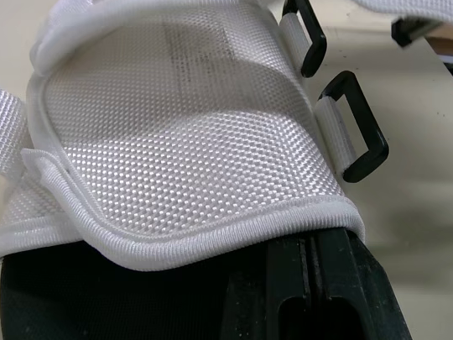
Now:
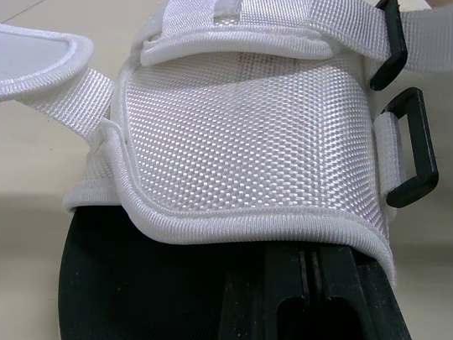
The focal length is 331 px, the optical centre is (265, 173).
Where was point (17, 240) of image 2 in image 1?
out of view
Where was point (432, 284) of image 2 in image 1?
hidden
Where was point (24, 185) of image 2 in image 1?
out of view
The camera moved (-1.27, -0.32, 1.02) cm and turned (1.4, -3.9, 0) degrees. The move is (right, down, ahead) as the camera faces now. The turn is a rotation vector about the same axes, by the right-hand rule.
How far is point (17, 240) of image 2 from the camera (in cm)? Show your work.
Same point in image 1: out of view, so can't triangulate
Depth ≈ 12.8 cm
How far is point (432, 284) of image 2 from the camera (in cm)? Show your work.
Same point in image 1: hidden, so can't triangulate
Depth ≈ 11.7 cm
